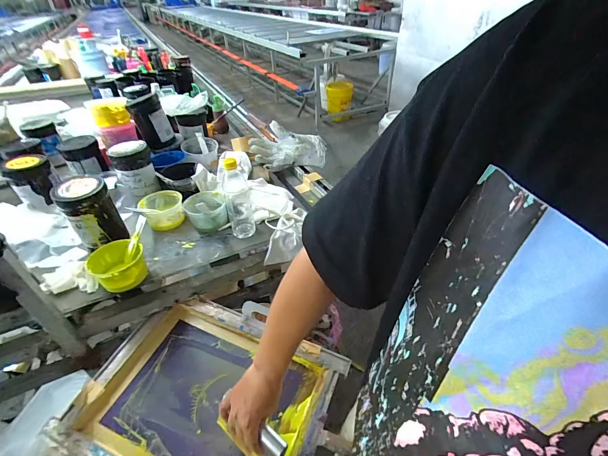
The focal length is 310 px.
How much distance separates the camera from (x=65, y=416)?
2.008 ft

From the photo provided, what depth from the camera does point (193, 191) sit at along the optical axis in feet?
3.251

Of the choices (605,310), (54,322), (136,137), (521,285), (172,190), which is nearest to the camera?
(605,310)

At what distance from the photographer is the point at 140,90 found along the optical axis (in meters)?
1.609

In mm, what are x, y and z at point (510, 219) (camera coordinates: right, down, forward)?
(111, -4, 168)

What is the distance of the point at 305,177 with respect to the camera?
1017 mm

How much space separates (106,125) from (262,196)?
665 mm

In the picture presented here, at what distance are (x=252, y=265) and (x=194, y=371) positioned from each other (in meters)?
0.282

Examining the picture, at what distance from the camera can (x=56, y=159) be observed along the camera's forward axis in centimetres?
122.9

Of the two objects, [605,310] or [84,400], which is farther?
[84,400]

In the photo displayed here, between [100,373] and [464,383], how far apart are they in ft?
2.475

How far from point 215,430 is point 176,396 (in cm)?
11.6

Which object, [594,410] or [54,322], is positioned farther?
[54,322]

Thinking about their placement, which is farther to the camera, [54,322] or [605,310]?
[54,322]

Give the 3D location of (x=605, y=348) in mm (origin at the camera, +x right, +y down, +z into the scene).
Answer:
(140, 56, 146)

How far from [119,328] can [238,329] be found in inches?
10.92

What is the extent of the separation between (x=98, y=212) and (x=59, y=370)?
36.5 cm

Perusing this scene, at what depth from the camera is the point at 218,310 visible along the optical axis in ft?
2.546

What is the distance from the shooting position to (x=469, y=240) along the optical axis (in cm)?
19.4

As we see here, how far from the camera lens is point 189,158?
3.639 ft

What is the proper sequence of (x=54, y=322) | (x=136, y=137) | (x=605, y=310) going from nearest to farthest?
1. (x=605, y=310)
2. (x=54, y=322)
3. (x=136, y=137)

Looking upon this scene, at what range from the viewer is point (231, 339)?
2.456 feet

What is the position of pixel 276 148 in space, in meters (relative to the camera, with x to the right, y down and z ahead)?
(-0.100, -0.286, 1.123)
